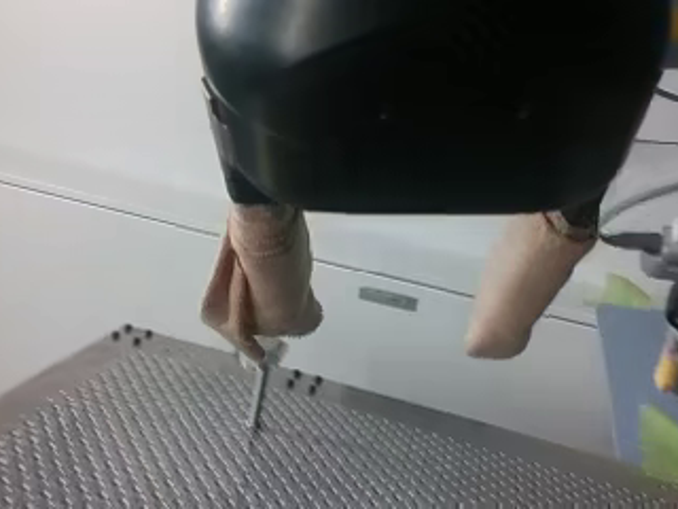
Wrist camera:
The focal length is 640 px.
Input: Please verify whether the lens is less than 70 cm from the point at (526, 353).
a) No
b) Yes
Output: a
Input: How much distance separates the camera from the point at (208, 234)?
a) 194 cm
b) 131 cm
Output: b
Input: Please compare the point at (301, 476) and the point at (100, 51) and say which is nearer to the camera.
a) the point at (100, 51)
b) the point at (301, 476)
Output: b
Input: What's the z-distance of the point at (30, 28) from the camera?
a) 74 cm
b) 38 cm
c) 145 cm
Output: c
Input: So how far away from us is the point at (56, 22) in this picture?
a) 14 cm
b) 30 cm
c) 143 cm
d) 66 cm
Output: c
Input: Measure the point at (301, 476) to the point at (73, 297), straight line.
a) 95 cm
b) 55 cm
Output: a
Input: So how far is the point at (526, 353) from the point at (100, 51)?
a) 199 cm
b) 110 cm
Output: b
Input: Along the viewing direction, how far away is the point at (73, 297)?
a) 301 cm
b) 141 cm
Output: b
